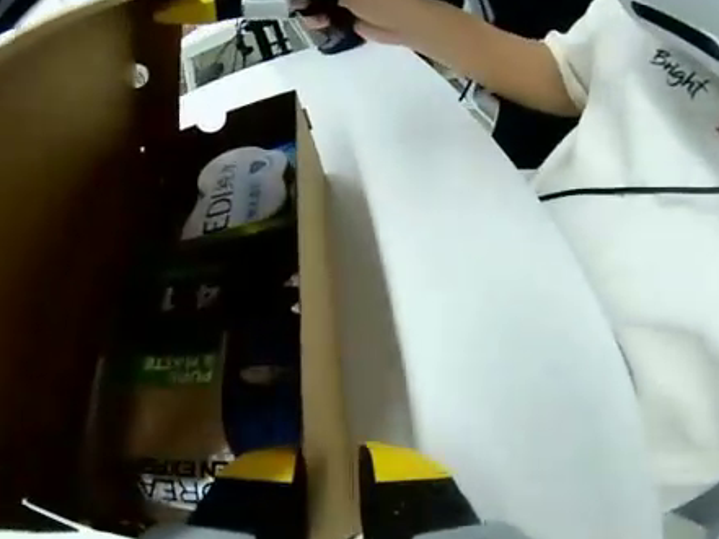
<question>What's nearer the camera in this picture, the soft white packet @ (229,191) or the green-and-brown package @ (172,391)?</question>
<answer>the green-and-brown package</answer>
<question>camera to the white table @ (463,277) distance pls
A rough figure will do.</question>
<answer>roughly 218 mm</answer>
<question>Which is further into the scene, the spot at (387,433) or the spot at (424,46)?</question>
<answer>the spot at (424,46)</answer>
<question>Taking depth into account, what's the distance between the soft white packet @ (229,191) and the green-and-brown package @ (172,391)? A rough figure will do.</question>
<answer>roughly 136 mm</answer>
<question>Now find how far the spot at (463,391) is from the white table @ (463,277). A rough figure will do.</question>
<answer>roughly 76 mm</answer>
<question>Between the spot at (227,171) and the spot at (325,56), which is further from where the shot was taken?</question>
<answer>the spot at (325,56)</answer>
